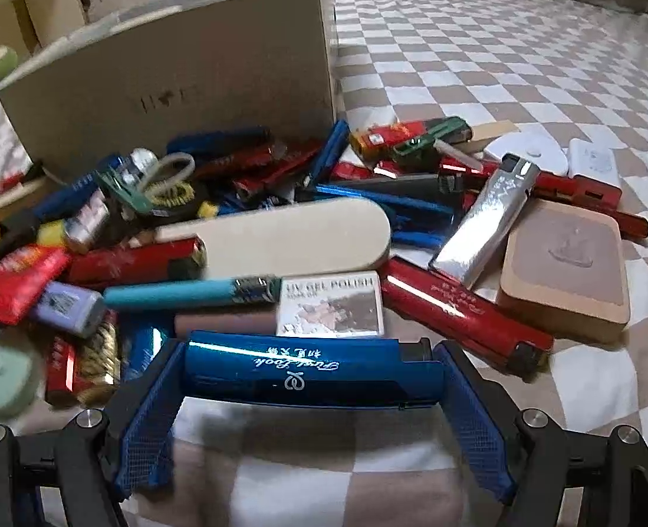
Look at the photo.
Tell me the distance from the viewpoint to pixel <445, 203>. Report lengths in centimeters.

Depth: 16.8 cm.

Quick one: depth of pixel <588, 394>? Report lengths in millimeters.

Estimated at 107 mm.

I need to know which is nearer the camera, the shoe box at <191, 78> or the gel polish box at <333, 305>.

The gel polish box is closest.

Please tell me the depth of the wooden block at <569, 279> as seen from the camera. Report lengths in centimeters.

Maybe 12.9 cm.

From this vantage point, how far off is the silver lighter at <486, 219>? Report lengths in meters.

I'd estimate 0.156 m.

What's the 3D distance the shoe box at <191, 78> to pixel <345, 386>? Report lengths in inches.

Somewhere around 8.7 in.

